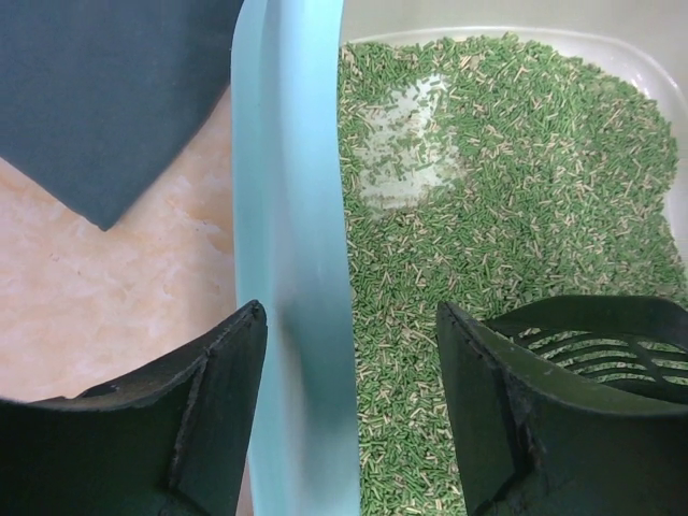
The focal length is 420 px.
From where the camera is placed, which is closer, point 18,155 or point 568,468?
point 568,468

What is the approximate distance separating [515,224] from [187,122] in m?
0.223

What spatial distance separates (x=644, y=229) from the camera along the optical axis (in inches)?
11.94

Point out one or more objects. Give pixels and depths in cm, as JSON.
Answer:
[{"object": "dark sheet", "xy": [97, 97], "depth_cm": 24.3}]

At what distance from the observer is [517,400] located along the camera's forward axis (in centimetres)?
7.8

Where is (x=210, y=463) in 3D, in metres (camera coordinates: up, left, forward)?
(-0.045, 0.031, 0.091)

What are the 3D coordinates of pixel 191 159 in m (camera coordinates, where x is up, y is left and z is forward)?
(0.065, 0.103, 0.275)

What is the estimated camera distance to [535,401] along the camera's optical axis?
7.1cm

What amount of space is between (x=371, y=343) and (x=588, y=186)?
0.630ft

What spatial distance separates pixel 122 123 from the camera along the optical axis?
247 millimetres

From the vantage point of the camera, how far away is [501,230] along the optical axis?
278 millimetres

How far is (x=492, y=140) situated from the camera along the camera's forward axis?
0.954 feet

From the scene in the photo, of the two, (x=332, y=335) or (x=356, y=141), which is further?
(x=356, y=141)

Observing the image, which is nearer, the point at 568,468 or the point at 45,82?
the point at 568,468

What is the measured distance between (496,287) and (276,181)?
181 mm

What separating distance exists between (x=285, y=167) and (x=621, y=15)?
283 millimetres

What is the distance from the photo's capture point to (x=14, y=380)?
0.846 feet

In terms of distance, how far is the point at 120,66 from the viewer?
0.796 feet
